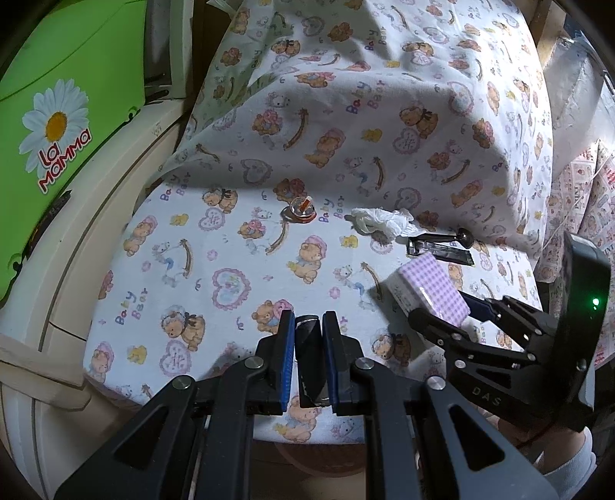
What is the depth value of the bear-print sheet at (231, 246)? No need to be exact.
The camera is separated from the bear-print sheet at (231, 246) by 20 centimeters.
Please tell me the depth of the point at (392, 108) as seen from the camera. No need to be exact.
The range from the camera to the point at (392, 108) is 16 centimeters.
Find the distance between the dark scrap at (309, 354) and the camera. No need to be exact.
From the lens, the dark scrap at (309, 354) is about 10 centimeters away.
